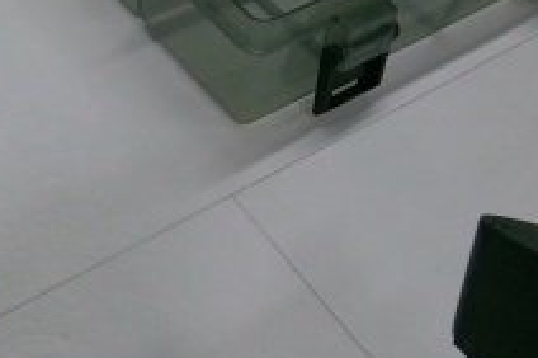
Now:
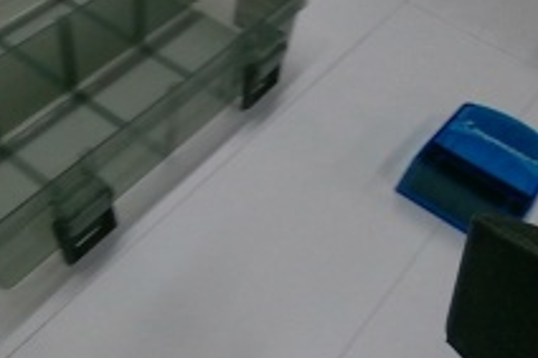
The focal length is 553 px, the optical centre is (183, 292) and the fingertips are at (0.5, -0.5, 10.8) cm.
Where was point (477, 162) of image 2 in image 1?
out of view
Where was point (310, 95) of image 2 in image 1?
out of view
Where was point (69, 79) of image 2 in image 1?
out of view
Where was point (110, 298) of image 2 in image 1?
[358, 160]
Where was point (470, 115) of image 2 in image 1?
out of view
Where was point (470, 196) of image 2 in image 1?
out of view
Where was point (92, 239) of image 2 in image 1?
[347, 93]
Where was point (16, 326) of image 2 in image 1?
[246, 164]
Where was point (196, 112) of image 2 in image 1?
out of view
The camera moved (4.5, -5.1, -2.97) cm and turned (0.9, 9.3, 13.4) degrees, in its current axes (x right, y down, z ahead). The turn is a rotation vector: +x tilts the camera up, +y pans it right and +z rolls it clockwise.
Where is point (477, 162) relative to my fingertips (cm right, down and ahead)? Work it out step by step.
Match in image 1: out of view, so can't triangulate
Depth ≈ 23.6 cm
Right of the camera ≈ 12.7 cm
Down from the camera ≈ -5.6 cm
From the fingertips = (right, down, depth) - fingertips = (12.7, -5.6, 23.6) - (0.5, -0.5, 10.8) = (12.2, -5.1, 12.8) cm
Between the fingers? no
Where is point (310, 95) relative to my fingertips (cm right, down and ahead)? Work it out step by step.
Match in image 1: out of view, so can't triangulate
Depth ≈ 28.1 cm
Right of the camera = (x - centre x) * depth / focal length = (310 - 183) * 28.1 / 553 = 6.5 cm
Down from the camera = (y - centre y) * depth / focal length = (95 - 292) * 28.1 / 553 = -10.0 cm
From the fingertips = (right, down, depth) - fingertips = (6.5, -10.0, 28.1) - (0.5, -0.5, 10.8) = (6.0, -9.5, 17.3) cm
Between the fingers? no
